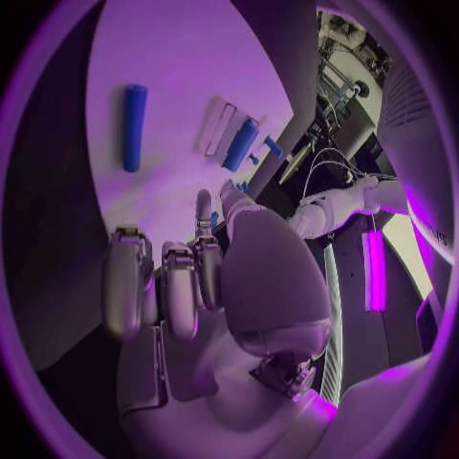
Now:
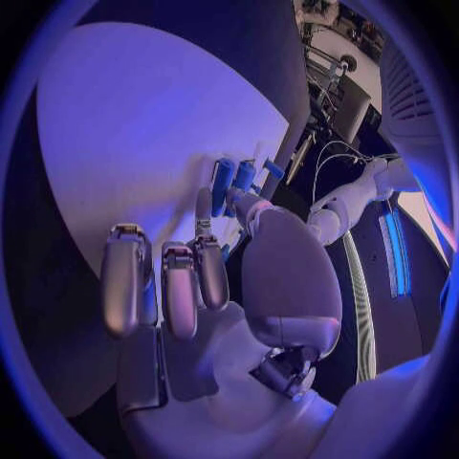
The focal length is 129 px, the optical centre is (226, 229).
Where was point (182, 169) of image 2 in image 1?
[200, 96]
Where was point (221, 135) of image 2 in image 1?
[237, 86]
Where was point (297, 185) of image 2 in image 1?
[289, 187]
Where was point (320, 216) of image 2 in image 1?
[308, 210]
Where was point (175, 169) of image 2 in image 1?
[195, 93]
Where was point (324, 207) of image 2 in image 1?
[313, 202]
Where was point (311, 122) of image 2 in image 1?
[313, 128]
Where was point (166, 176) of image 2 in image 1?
[187, 94]
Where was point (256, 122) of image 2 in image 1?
[267, 94]
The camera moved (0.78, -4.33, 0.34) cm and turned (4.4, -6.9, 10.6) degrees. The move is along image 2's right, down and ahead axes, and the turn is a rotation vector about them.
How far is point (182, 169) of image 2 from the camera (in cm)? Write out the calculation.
Match in image 1: (200, 96)
Lens distortion: too large to triangulate
Depth ≈ 9.6 cm
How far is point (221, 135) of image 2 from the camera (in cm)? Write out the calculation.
Match in image 1: (237, 86)
Lens distortion: too large to triangulate
Depth ≈ 10.9 cm
